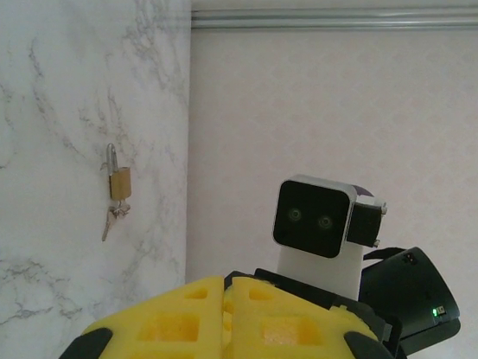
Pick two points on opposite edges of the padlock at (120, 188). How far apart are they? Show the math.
True size: about 2.7 cm
Endpoints: (120, 168), (120, 200)
Size in the image = 200 - 168 = 32 px
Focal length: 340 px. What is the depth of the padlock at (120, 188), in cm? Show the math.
Distance = focal length * true size / size in the image = 340 * 2.7 / 32 = 28.7 cm
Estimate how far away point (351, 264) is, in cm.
19.4
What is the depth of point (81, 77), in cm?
22.6
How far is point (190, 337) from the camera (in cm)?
7.1
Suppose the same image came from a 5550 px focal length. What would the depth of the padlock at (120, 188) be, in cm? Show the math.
Distance = focal length * true size / size in the image = 5550 * 2.7 / 32 = 468.3 cm
